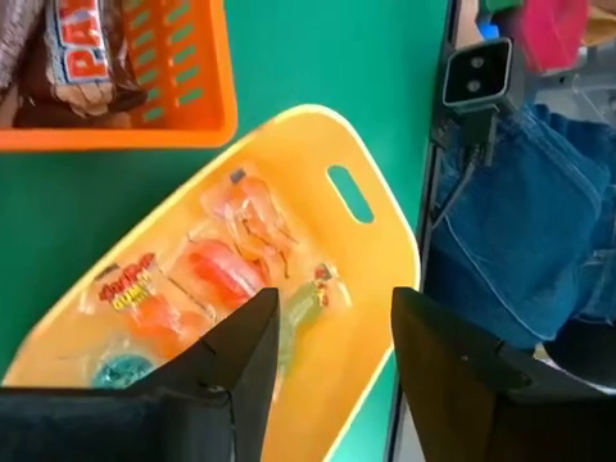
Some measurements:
Let me know the depth of the yellow tray located at <367, 277>. Answer in millimeters.
=> 198
Quick one: depth of pixel <248, 345> in millimeters?
=> 72
Compute the depth of pixel <200, 245> in camera coordinates. Answer in millimeters.
=> 167
Looking at this photo, what's the depth of pixel <17, 18> in millimeters?
=> 115
How far would I have to move to get from pixel <420, 394> to the yellow tray located at <367, 277> in a straight line in millimeters?
=> 112
